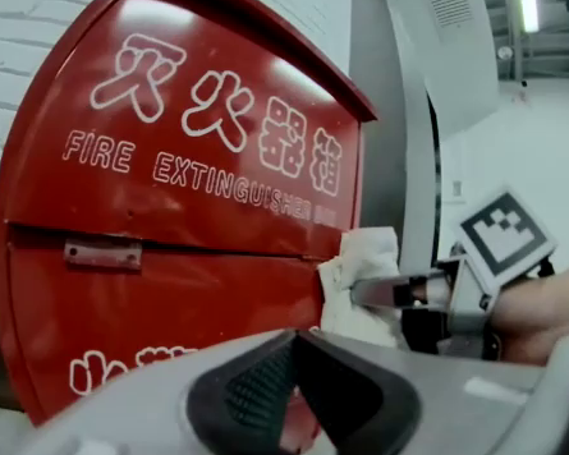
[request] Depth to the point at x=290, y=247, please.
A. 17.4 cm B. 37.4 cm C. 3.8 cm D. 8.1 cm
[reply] A.
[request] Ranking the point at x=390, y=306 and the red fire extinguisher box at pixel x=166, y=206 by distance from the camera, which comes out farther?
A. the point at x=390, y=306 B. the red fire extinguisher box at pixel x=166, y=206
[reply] A.
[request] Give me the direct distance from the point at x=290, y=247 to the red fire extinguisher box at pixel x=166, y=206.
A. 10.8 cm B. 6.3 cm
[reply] A.
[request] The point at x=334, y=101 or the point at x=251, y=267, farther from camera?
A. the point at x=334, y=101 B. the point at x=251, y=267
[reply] A.
